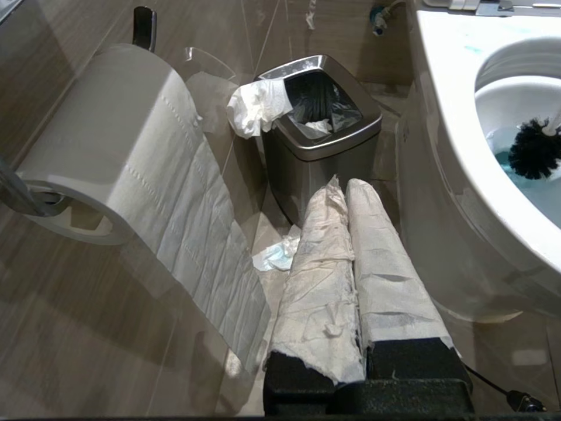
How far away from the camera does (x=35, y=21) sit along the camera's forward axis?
25.2cm

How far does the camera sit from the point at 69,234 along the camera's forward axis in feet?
0.764

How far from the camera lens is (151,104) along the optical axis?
0.227 metres

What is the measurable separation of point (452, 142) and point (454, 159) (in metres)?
0.023

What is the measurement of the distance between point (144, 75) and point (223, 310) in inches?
9.30

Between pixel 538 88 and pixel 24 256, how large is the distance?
716 mm

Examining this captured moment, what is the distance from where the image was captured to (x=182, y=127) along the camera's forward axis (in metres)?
0.253

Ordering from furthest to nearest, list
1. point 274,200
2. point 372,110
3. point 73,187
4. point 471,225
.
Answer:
point 274,200, point 372,110, point 471,225, point 73,187

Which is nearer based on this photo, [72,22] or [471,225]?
[72,22]

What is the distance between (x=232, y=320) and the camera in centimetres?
41.9

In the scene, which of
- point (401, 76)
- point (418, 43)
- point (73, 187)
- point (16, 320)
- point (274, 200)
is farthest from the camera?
point (401, 76)

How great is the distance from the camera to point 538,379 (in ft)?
2.359

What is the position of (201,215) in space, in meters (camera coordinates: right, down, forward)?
(-0.061, 0.004, 0.299)

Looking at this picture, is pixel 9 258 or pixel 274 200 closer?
pixel 9 258

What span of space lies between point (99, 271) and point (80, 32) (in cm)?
19.0

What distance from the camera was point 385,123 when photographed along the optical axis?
1.075 meters

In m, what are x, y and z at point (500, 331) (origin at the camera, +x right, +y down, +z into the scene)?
(0.468, 0.259, 0.774)

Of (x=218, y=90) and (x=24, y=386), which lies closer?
(x=24, y=386)

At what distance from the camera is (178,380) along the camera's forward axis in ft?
1.734

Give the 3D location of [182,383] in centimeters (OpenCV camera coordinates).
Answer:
(-13.8, 24.5, 54.4)

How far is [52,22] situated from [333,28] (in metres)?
0.895

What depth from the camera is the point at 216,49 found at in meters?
0.556

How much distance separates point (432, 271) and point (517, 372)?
0.284 m
